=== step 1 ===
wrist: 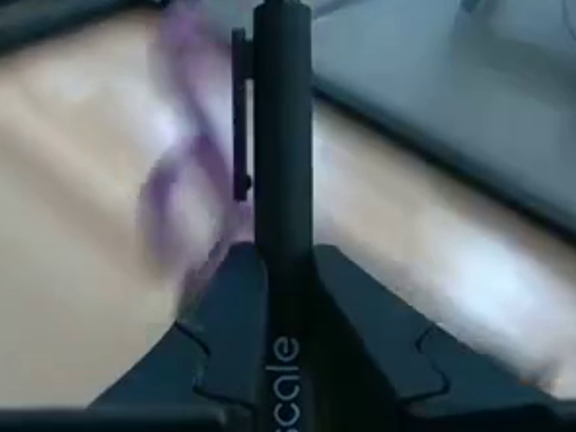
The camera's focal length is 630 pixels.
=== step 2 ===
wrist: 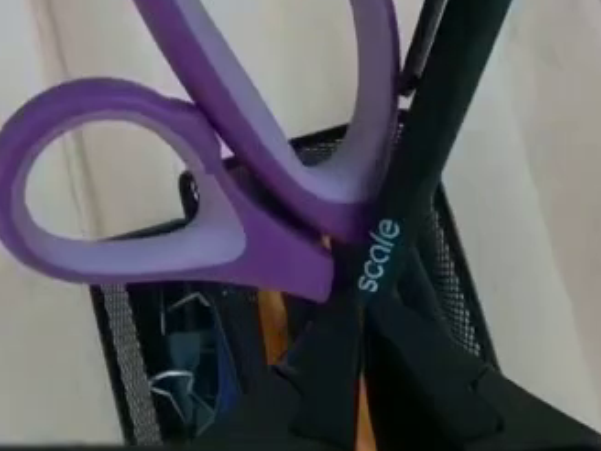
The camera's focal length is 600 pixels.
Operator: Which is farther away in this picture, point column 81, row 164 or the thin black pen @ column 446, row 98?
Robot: point column 81, row 164
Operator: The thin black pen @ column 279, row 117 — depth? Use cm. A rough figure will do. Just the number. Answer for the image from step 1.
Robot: 11
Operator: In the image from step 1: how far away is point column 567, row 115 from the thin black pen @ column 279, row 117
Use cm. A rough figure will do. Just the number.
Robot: 262
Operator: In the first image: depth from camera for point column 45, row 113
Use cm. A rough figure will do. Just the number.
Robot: 39
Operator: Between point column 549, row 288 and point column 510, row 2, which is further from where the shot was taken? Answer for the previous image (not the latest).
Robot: point column 510, row 2
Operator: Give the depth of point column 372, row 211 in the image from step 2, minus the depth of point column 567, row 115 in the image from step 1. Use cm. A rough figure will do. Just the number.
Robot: -236
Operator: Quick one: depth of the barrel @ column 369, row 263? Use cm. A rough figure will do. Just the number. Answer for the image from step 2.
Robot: 11
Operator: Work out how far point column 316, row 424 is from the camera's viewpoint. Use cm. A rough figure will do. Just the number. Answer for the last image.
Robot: 6
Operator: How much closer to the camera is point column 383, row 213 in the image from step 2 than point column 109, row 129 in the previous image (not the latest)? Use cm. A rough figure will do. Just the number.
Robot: 28
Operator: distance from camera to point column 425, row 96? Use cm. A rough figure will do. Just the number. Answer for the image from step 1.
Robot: 233
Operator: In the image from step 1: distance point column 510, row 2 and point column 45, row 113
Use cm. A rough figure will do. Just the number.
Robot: 307
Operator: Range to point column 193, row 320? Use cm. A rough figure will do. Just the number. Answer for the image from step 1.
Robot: 8
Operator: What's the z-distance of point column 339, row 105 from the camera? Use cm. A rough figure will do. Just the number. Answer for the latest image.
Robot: 23
